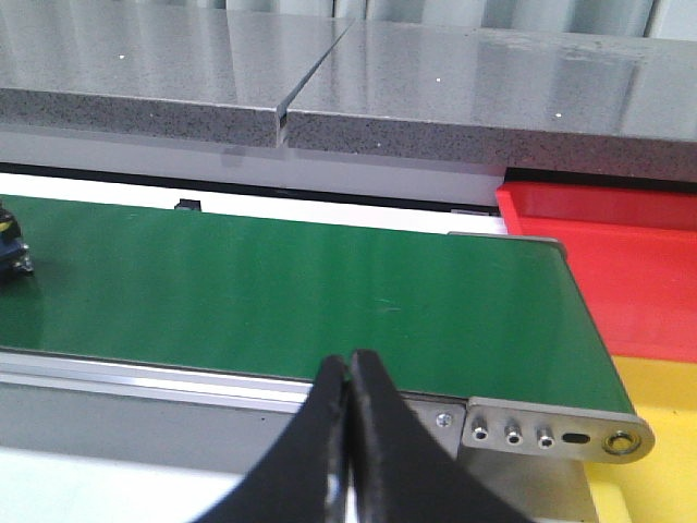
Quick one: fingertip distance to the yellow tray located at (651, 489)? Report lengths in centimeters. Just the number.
24.6
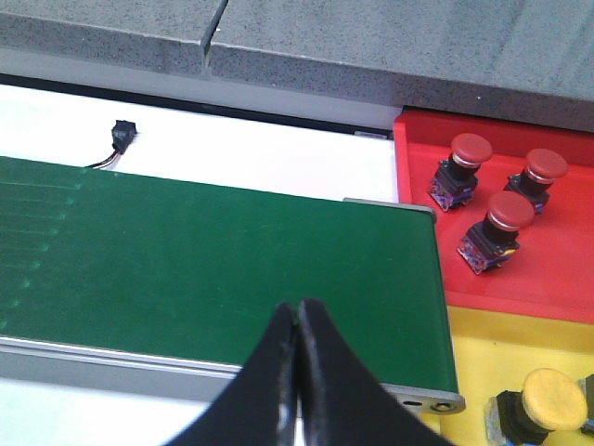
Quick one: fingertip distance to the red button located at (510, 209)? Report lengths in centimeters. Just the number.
31.7
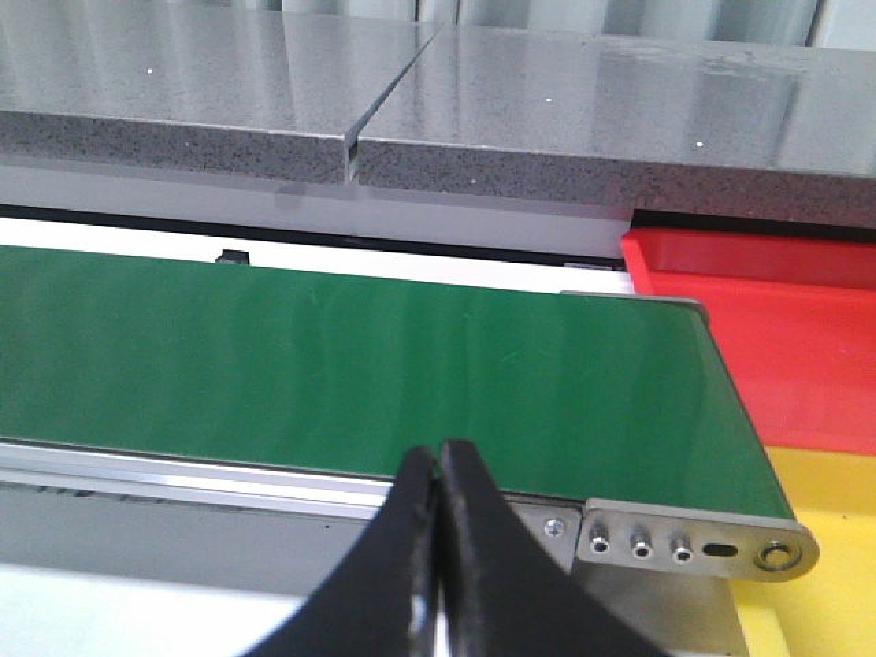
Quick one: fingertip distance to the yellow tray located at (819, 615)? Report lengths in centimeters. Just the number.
24.6
